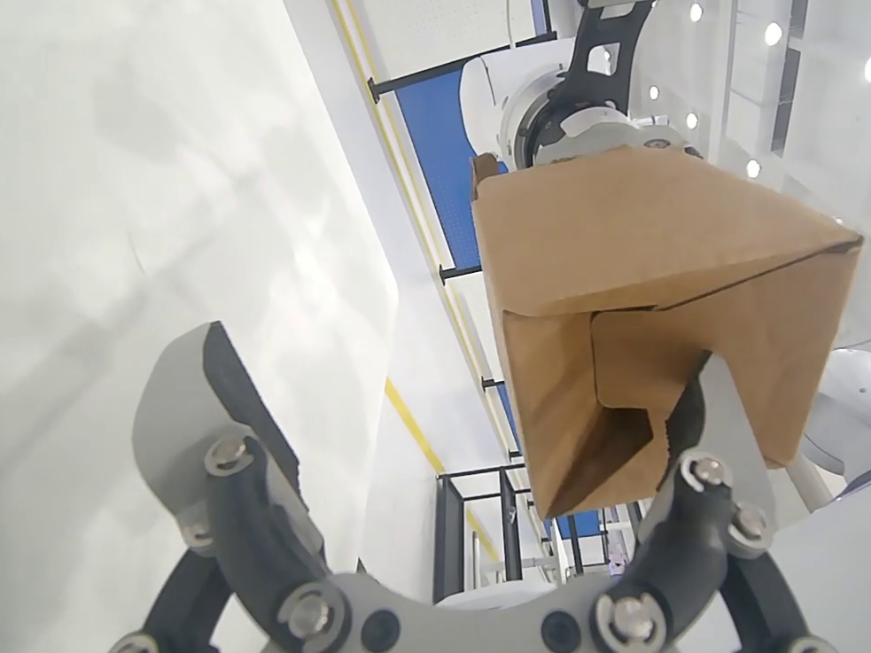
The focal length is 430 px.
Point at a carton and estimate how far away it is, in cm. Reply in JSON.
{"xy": [660, 268], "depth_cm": 9.0}
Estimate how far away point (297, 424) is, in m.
0.33
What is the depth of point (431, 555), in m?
2.21
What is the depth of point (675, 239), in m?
0.10
